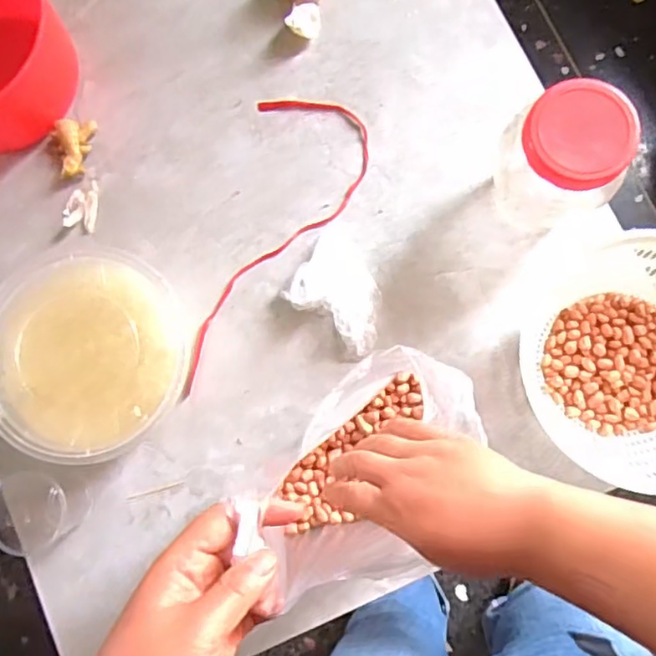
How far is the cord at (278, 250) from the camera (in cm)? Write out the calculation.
Edges: (265, 100), (185, 399)
Actual size ~ 32.2 cm
Apparent size = sqrt((265 - 185)**2 + (399 - 100)**2) = 310 px
Focal length ~ 590 px
Distance = focal length * actual size / apparent size = 590 * 32.2 / 310 = 61.3 cm
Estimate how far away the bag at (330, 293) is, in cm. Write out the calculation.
Edges: (297, 267), (376, 341)
Actual size ~ 11.0 cm
Apparent size = sqrt((376 - 297)**2 + (341 - 267)**2) = 108 px
Distance = focal length * actual size / apparent size = 590 * 11.0 / 108 = 60.1 cm
